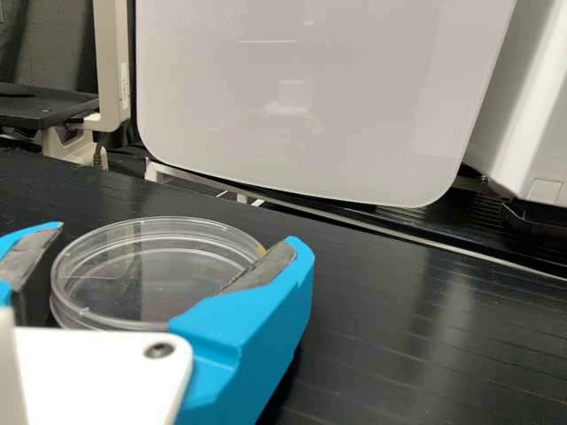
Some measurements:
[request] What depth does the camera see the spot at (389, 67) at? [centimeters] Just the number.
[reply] 28.0
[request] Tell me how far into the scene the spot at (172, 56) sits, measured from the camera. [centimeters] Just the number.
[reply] 32.0
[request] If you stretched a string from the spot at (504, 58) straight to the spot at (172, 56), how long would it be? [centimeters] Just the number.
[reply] 26.0
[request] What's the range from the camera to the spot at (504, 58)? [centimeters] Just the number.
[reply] 31.0
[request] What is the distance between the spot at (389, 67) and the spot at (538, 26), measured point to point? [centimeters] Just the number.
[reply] 10.3
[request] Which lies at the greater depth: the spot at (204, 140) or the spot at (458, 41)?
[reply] spot at (204, 140)
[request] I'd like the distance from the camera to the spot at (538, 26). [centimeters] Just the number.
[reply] 27.2
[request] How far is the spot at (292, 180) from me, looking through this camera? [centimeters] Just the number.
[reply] 33.1
